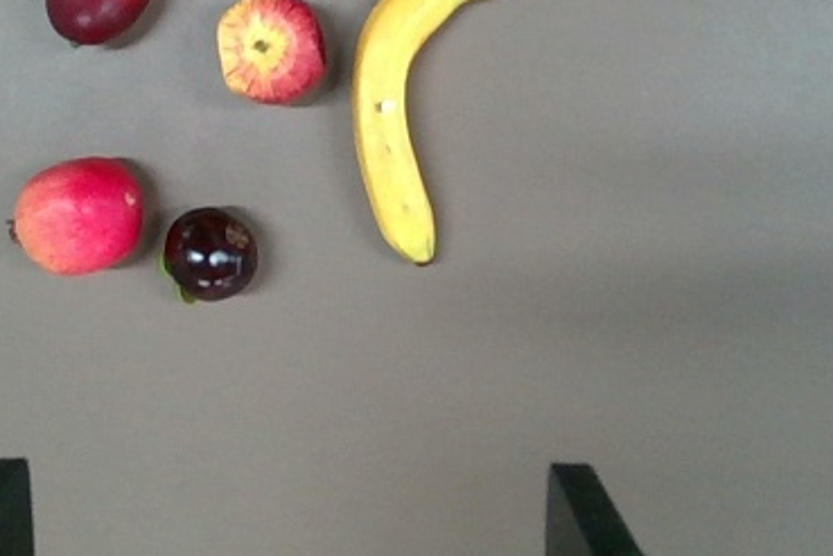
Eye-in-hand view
The horizontal offset in the image from the tool tip to the small red apple at (269,32) is 0.034 m to the left.
According to the wrist camera, the small red apple at (269,32) sits relative to the claw's center line at 0.116 m up.
To be in line with the banana at (418,3), the fingertips should slide 0.056 m to the right.
In the end effector frame, the vertical misalignment between the approach axis and the banana at (418,3) is 0.136 m up.
Measured along the approach axis, the fingertips are short of the small red apple at (269,32) by 0.369 m.
The lateral move that lines the hand up with the dark purple round fruit at (208,256) is 0.075 m to the left.
